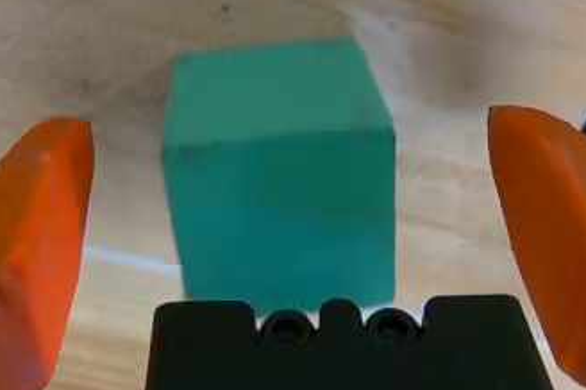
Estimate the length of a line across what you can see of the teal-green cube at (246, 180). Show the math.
Actual size ≈ 3.8 cm
Opposite edges: (167, 187), (393, 168)
Size in pixels = √((393 − 167)² + (187 − 168)²) = 227 px
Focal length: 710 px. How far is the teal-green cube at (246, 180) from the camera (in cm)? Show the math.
Distance = focal length × actual size ÷ size in pixels = 710 × 3.8 ÷ 227 = 11.9 cm
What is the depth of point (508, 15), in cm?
15.2
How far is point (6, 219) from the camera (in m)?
0.104
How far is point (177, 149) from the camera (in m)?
0.117
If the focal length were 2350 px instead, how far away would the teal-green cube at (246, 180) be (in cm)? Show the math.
Distance = focal length × actual size ÷ size in pixels = 2350 × 3.8 ÷ 227 = 39.3 cm
